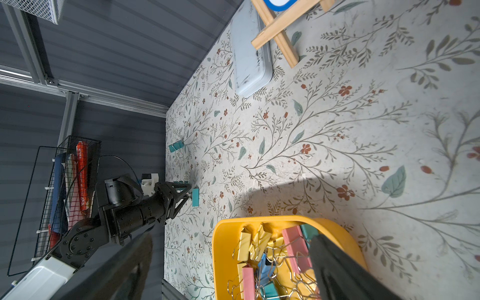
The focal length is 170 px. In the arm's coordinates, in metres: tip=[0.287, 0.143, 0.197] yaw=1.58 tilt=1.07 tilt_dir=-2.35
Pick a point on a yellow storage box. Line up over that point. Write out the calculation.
Yellow storage box: pixel (220, 246)
Spot straight below the gripper: (354, 212)
Error right in the picture ≈ -0.218 m
Error up in the picture ≈ -0.081 m
Picture right, in the arm's axes = (cos(yaw), sin(yaw)) = (cos(1.58), sin(1.58)) = (-0.009, 1.000)
Picture up, in the arm's axes = (-sin(yaw), cos(yaw)) = (-1.000, -0.009)
Move = error right × picture right + error up × picture up = -0.218 × (-0.009, 1.000) + (-0.081) × (-1.000, -0.009) = (0.083, -0.217) m
New position = tip + move = (0.287, 0.143) + (0.083, -0.217) = (0.370, -0.074) m
Distance to move = √(0.083² + (-0.217)²) = 0.232 m
Lined up to begin with (within 0.02 m)? 0.232 ≥ 0.02, so no
